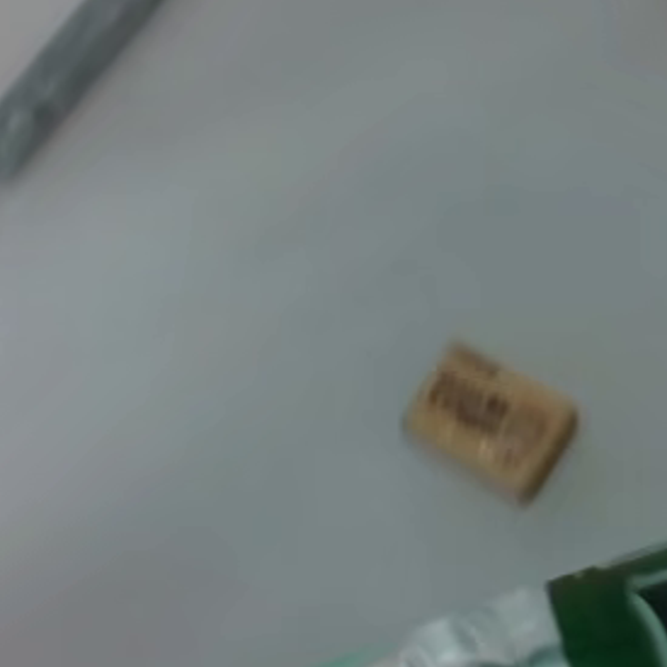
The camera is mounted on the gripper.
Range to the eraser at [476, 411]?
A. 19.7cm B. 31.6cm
B.
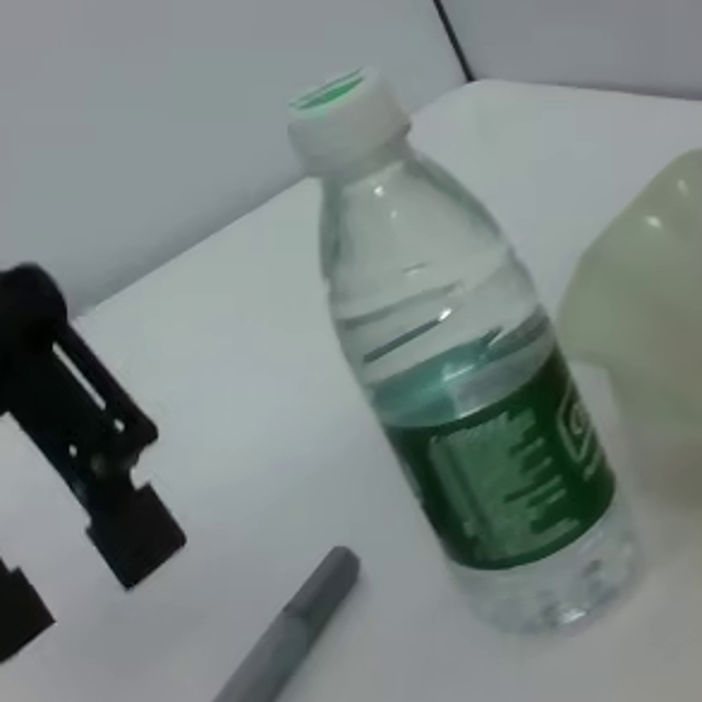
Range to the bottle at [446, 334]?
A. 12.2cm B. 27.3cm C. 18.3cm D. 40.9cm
D.
